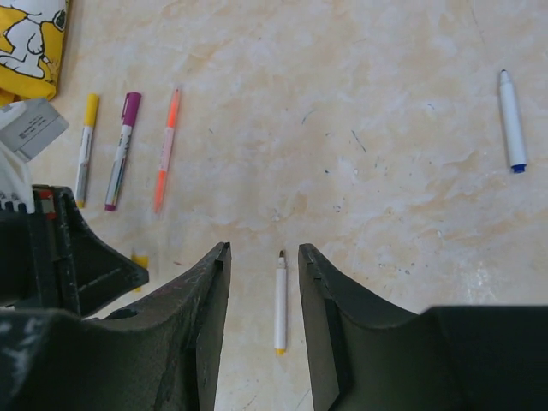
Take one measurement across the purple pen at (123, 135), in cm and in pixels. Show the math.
Physical span ≈ 13.7 cm
Endpoints: (107, 209), (134, 92)
Apparent span = √((134 − 107)² + (209 − 92)²) = 120 px
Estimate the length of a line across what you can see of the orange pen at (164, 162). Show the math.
Physical span ≈ 14.2 cm
Endpoints: (156, 212), (177, 87)
Apparent span = √((177 − 156)² + (212 − 87)²) = 127 px
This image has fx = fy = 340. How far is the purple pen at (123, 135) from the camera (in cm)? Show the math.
Depth = focal length × physical span / apparent span = 340 × 13.7 / 120 = 38.8 cm
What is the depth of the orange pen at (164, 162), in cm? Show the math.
Depth = focal length × physical span / apparent span = 340 × 14.2 / 127 = 38.0 cm
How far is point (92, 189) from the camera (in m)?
0.392
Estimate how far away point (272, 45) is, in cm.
34.6
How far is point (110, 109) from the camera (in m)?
0.406
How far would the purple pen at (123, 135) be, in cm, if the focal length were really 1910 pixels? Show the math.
Depth = focal length × physical span / apparent span = 1910 × 13.7 / 120 = 218.1 cm
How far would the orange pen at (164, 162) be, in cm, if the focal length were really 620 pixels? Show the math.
Depth = focal length × physical span / apparent span = 620 × 14.2 / 127 = 69.3 cm
